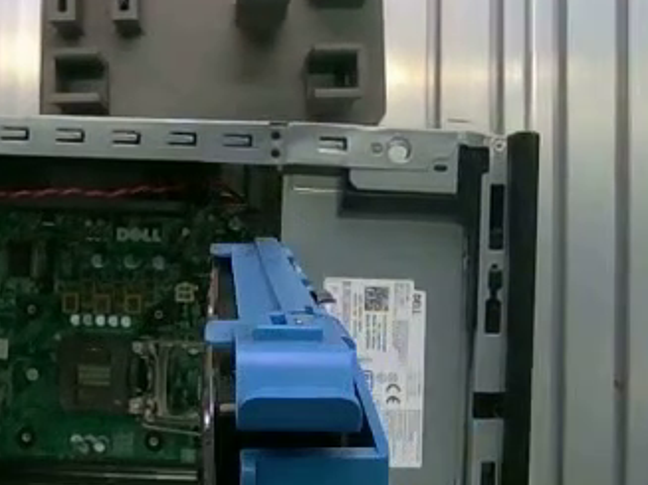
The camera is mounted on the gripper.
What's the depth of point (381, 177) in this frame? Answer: approximately 12.6 inches
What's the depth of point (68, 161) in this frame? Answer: approximately 12.4 inches
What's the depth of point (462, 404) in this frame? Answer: approximately 13.2 inches
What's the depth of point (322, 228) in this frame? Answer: approximately 12.9 inches
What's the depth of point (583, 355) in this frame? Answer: approximately 20.3 inches
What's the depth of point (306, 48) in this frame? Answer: approximately 19.0 inches
